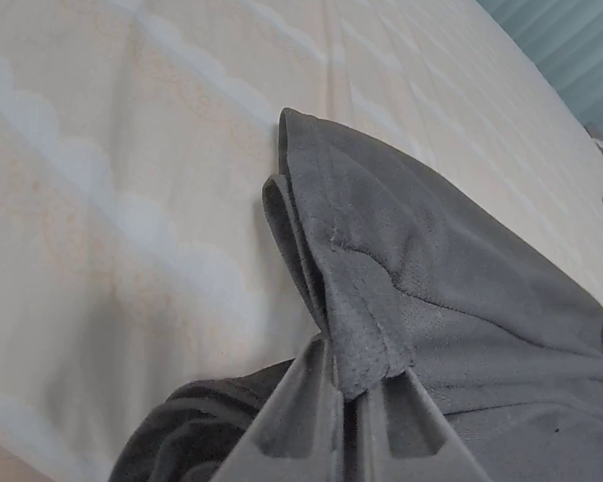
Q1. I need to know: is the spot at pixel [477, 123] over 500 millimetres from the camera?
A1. no

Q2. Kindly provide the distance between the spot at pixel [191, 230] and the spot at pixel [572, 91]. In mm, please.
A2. 1986

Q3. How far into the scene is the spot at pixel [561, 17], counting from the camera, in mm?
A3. 907

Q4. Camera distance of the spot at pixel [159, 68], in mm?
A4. 118

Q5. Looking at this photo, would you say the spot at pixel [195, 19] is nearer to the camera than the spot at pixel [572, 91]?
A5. yes

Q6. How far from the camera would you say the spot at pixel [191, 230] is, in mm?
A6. 107

